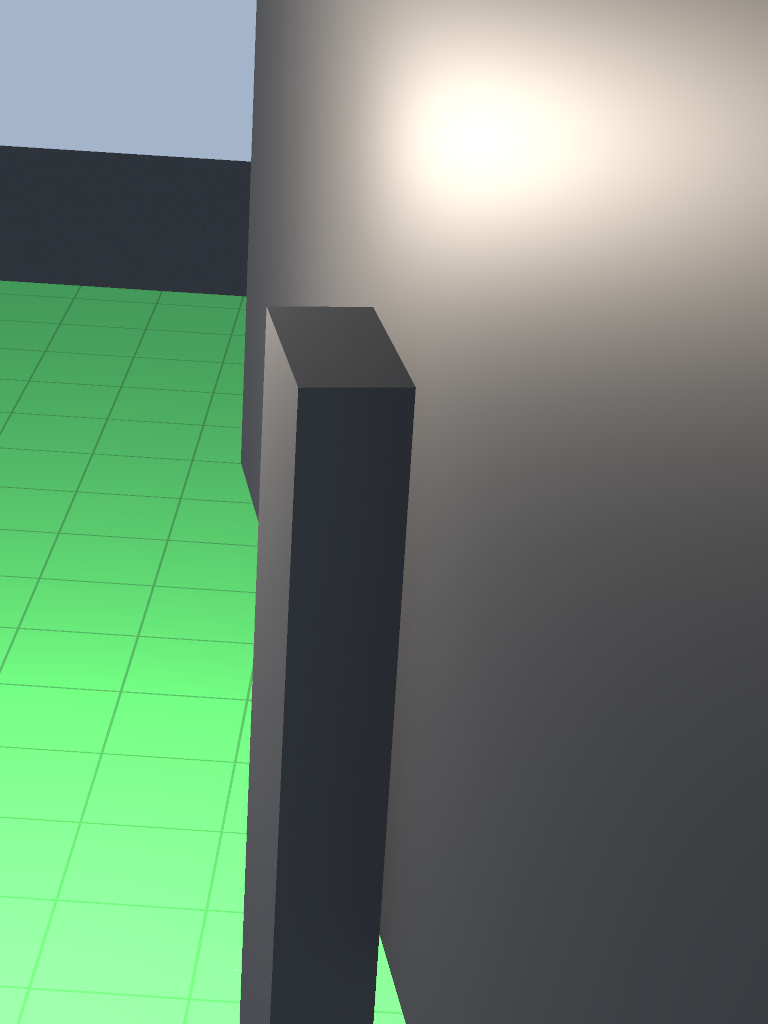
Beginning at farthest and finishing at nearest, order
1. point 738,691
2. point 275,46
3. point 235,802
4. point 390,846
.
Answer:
point 235,802 → point 275,46 → point 390,846 → point 738,691

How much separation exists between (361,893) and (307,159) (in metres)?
0.221

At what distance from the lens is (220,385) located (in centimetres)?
128.4

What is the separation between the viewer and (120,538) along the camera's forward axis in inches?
42.31

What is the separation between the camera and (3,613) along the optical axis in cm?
99.1

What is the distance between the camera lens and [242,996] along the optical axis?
58.0 cm

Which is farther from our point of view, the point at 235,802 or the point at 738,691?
the point at 235,802

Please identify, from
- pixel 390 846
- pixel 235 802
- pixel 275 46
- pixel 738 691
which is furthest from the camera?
pixel 235 802

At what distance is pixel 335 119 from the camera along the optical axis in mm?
576

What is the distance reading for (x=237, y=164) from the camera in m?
5.056

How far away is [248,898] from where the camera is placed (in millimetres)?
563

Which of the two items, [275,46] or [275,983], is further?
[275,46]

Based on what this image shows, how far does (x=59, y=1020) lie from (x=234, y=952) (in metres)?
0.069

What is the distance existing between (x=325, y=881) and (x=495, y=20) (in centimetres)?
21.0

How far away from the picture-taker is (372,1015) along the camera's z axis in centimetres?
52.7

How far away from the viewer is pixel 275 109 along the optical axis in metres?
0.693

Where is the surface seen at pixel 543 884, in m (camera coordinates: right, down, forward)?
(0.027, 0.062, 0.370)

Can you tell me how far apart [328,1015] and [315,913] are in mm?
29

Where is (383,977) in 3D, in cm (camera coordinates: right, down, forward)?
(0.0, 15.8, 75.0)

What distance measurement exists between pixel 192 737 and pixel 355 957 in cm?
38.3

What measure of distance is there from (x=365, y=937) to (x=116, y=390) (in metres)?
0.782

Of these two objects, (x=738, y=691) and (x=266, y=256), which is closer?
(x=738, y=691)

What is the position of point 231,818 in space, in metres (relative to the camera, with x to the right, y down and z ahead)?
(-0.058, 0.116, 0.840)
